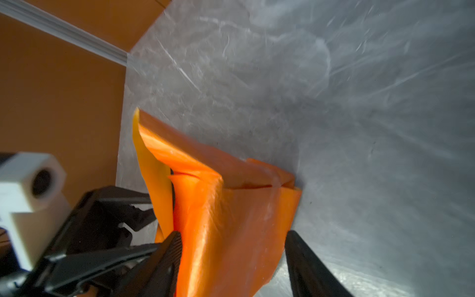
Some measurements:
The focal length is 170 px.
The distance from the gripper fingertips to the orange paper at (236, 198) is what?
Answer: 3.7 cm
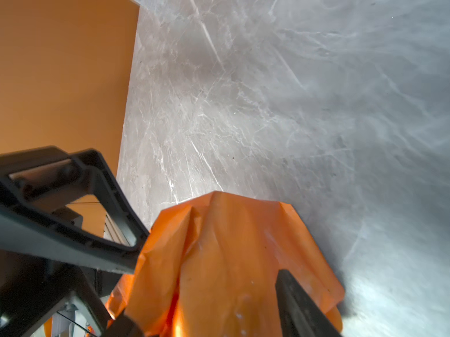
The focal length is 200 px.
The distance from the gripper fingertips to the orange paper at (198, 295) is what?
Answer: 1.7 cm
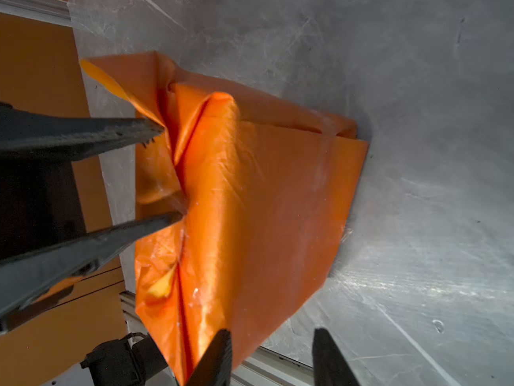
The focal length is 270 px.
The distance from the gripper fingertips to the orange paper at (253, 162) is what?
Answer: 6.9 cm
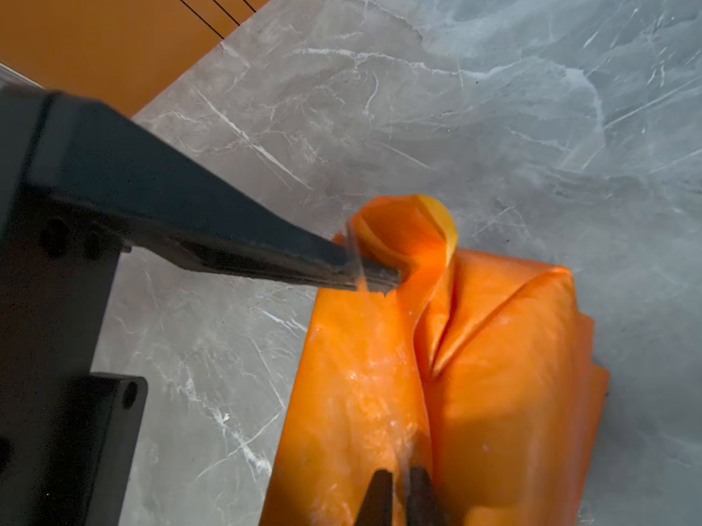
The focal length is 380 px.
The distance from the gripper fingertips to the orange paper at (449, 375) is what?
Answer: 2.9 cm
